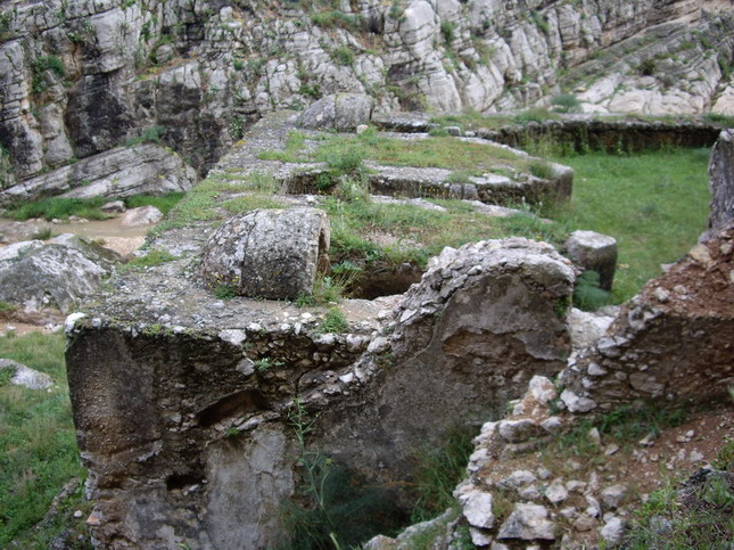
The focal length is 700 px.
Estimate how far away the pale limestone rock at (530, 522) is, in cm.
274.2
